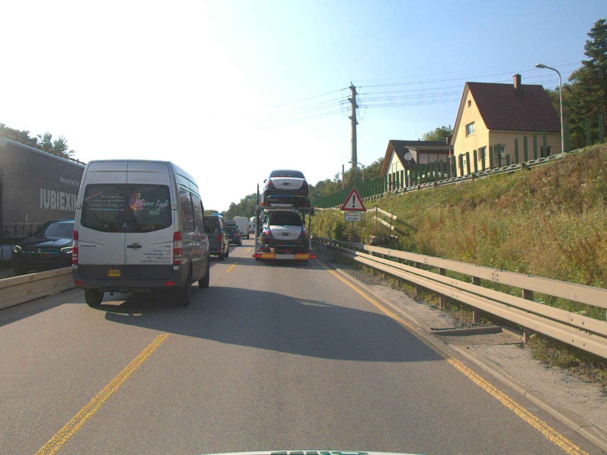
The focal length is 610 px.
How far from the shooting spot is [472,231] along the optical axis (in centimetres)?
1998

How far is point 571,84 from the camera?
182 feet

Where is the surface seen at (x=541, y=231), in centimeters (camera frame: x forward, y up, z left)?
(1594, -11, -612)

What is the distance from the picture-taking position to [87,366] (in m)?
6.61

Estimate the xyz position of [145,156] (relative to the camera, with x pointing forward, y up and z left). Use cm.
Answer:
(1022, 113, 265)

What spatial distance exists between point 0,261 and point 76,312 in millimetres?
10211

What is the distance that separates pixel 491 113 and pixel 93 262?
178 ft

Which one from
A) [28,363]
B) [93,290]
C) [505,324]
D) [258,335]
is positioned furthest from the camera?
[93,290]

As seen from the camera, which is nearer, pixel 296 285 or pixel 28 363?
pixel 28 363

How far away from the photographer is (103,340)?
26.7 feet

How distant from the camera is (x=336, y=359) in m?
7.19

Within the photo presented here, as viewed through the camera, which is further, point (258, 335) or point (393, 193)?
point (393, 193)

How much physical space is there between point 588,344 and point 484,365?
1.31m

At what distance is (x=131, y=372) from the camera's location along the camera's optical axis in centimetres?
640

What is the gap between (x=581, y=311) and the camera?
686 centimetres

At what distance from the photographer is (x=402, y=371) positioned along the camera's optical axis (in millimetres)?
6621

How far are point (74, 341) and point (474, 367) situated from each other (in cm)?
515

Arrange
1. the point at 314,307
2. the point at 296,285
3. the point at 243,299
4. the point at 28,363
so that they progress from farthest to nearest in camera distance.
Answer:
the point at 296,285, the point at 243,299, the point at 314,307, the point at 28,363

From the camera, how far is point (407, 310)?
11.0 m

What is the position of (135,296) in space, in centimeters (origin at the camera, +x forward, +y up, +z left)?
(1120, -121, 310)

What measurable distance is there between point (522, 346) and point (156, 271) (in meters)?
5.76

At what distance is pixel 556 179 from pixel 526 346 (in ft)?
61.9
